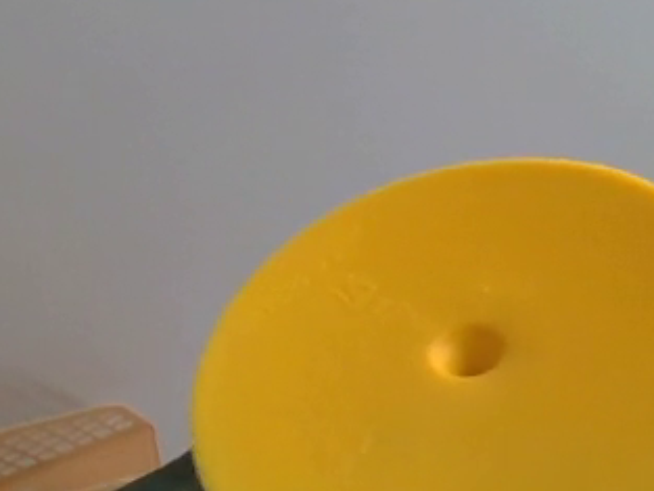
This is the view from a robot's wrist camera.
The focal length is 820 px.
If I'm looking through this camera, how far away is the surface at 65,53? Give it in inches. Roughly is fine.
27 in

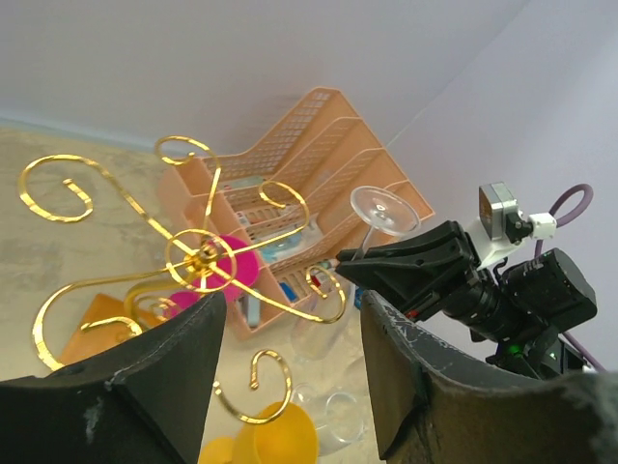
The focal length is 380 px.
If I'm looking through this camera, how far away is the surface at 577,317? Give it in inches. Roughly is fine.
14 in

